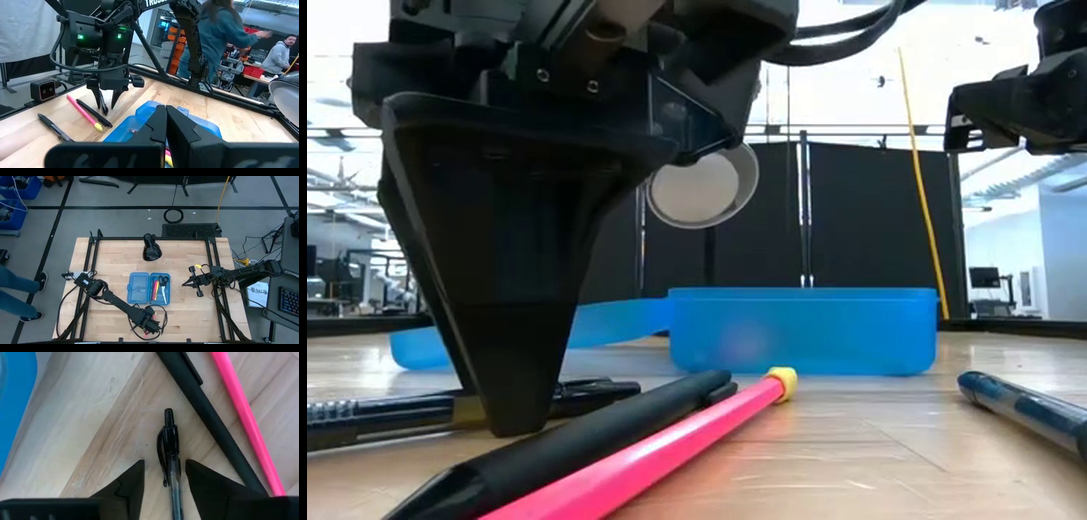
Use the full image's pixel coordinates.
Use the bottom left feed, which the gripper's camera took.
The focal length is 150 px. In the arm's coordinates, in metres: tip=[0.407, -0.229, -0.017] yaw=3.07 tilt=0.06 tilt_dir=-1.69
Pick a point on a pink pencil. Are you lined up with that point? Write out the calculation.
Pink pencil: pixel (245, 422)
Going straight down, the gripper lands at: (164, 464)
Error right in the picture ≈ 0.041 m
Error up in the picture ≈ 0.035 m
Picture right, in the arm's axes = (cos(yaw), sin(yaw)) = (cos(3.07), sin(3.07)) = (-0.997, 0.072)
Picture up, in the arm's axes = (-sin(yaw), cos(yaw)) = (-0.072, -0.997)
Move = error right × picture right + error up × picture up = 0.041 × (-0.997, 0.072) + 0.035 × (-0.072, -0.997) = (-0.043, -0.032) m
Target = tip + move = (0.407, -0.229) + (-0.043, -0.032) = (0.364, -0.261) m
Distance to move = √((-0.043)² + (-0.032)²) = 0.054 m
Lined up (within 0.02 m)? 0.054 ≥ 0.02, so no
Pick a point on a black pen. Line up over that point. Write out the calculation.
Black pen: pixel (210, 417)
Going straight down, the gripper lands at: (164, 464)
Error right in the picture ≈ 0.021 m
Error up in the picture ≈ 0.037 m
Picture right, in the arm's axes = (cos(yaw), sin(yaw)) = (cos(3.07), sin(3.07)) = (-0.997, 0.072)
Picture up, in the arm's axes = (-sin(yaw), cos(yaw)) = (-0.072, -0.997)
Move = error right × picture right + error up × picture up = 0.021 × (-0.997, 0.072) + 0.037 × (-0.072, -0.997) = (-0.024, -0.035) m
Target = tip + move = (0.407, -0.229) + (-0.024, -0.035) = (0.383, -0.264) m
Distance to move = √((-0.024)² + (-0.035)²) = 0.042 m
Lined up before the move (within 0.02 m)? 0.042 ≥ 0.02, so no
